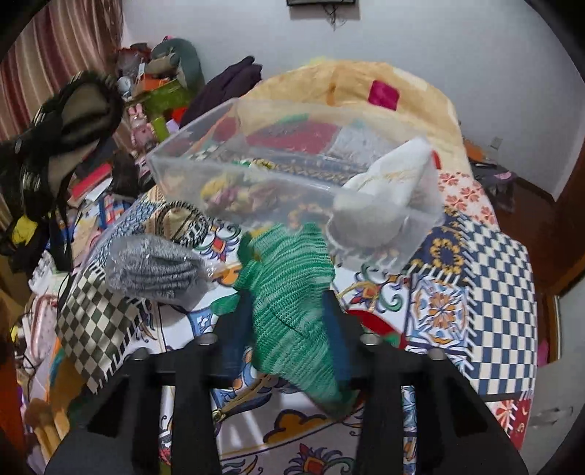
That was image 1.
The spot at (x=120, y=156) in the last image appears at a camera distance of 63 cm.
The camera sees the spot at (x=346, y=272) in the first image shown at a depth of 18 cm.
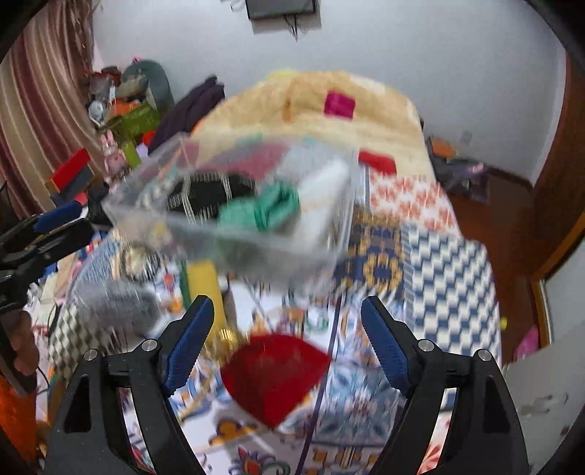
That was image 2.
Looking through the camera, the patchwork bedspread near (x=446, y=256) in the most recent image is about 22 cm away.
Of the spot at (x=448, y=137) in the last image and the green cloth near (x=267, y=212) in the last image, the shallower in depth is the green cloth near (x=267, y=212) in the last image.
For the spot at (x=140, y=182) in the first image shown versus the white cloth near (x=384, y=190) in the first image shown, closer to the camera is the white cloth near (x=384, y=190) in the first image shown.
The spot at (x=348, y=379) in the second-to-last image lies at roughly 6 cm from the camera.
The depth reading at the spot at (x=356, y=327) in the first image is 9 cm.
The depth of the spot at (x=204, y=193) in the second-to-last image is 19 cm.
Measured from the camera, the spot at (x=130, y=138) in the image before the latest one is 130 cm away.
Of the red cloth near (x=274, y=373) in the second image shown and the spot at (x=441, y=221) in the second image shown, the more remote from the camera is the spot at (x=441, y=221) in the second image shown.
